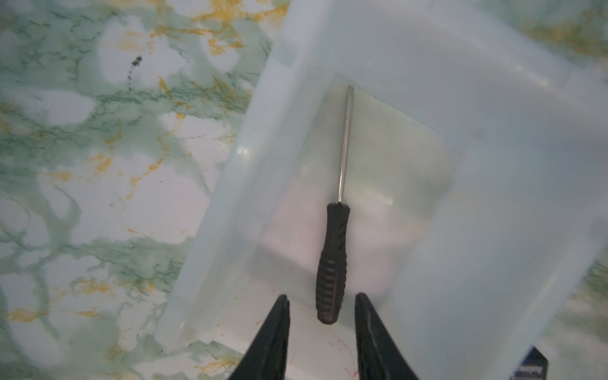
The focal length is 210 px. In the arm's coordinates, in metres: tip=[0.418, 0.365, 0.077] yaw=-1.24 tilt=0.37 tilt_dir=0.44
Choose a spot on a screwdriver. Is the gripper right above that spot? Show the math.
Screwdriver: at (332, 262)
Where the gripper would land: (319, 258)
Error right in the picture ≈ 0.009 m
Error up in the picture ≈ 0.000 m
Picture right, in the arm's axes = (cos(yaw), sin(yaw)) = (cos(-1.24), sin(-1.24)) = (0.325, -0.946)
Picture up, in the arm's axes = (-sin(yaw), cos(yaw)) = (0.946, 0.325)
Move = error right · picture right + error up · picture up = 0.009 · (0.325, -0.946) + 0.000 · (0.946, 0.325) = (0.003, -0.009) m
Target = tip + move = (0.418, 0.365) + (0.003, -0.009) = (0.421, 0.356) m
Length of the move = √(0.003² + (-0.009)²) = 0.009 m
Lined up (within 0.02 m)? 0.009 < 0.02, so yes
